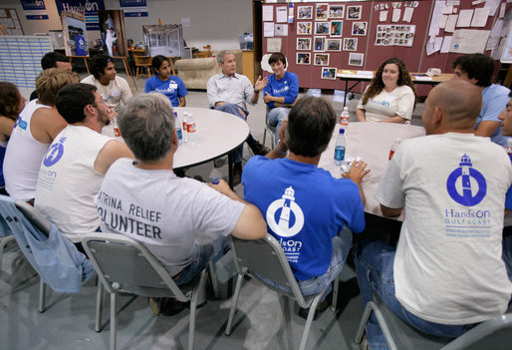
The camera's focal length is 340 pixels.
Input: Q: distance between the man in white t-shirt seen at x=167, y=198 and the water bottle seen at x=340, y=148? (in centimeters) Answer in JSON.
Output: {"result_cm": 114.3}
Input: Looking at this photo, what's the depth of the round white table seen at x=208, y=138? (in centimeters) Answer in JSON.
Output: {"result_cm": 260.5}
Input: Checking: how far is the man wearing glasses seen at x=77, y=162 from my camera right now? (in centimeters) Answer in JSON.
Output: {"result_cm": 175.2}
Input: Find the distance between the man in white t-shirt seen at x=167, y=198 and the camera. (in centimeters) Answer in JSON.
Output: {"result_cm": 137.6}
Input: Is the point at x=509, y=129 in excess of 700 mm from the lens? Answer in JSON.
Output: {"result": true}
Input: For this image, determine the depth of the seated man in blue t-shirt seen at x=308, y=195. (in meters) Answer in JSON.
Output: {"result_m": 1.384}
